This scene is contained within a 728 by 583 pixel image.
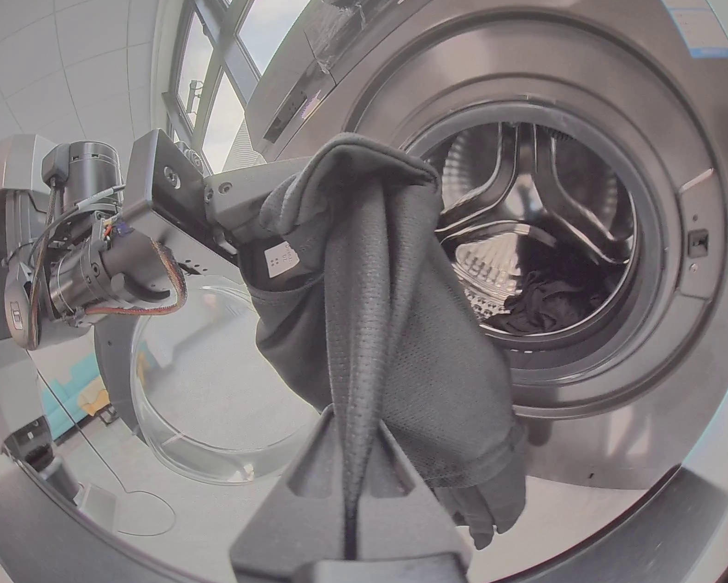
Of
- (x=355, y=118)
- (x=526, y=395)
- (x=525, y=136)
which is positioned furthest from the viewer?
(x=525, y=136)

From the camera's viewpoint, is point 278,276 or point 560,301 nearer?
point 278,276

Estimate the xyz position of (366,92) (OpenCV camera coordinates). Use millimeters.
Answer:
(6, -202, 199)

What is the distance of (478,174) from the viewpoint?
442 mm

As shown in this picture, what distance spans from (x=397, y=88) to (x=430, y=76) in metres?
0.04

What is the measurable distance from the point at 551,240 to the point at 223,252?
1.790 ft

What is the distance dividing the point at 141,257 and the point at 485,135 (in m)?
0.55

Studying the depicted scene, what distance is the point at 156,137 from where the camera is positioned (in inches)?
2.77

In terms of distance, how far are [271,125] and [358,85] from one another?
16.6cm

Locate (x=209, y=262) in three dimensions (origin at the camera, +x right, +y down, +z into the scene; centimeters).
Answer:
(-8.5, -1.5, 11.7)

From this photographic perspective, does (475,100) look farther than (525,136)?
No

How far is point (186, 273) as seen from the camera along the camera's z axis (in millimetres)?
115

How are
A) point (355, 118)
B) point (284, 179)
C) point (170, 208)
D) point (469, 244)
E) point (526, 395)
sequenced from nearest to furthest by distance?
point (170, 208), point (284, 179), point (355, 118), point (526, 395), point (469, 244)

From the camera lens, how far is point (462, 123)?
17.3 cm

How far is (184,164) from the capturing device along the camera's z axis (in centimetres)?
9.0

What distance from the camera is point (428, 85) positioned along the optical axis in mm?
171

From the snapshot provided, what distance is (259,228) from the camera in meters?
0.13

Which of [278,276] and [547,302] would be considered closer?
[278,276]

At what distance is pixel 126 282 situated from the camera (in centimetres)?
9.2

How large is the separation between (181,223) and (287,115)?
282mm

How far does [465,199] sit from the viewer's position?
1.585 feet

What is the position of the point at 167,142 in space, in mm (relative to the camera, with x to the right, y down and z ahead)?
(-90, -69, 77)

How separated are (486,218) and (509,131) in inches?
7.24
